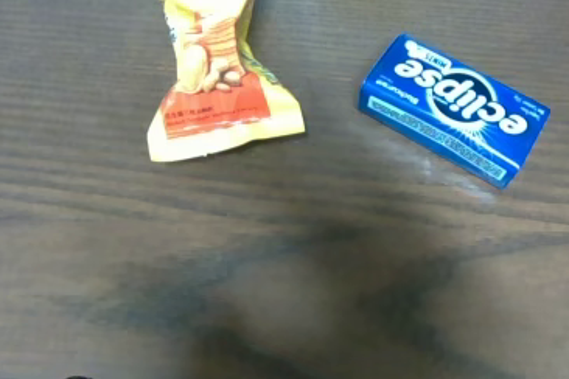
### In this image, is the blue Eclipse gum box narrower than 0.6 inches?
no

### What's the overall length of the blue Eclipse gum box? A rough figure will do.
It comes to about 3 inches.

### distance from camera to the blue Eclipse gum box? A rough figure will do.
It's 8 inches away.

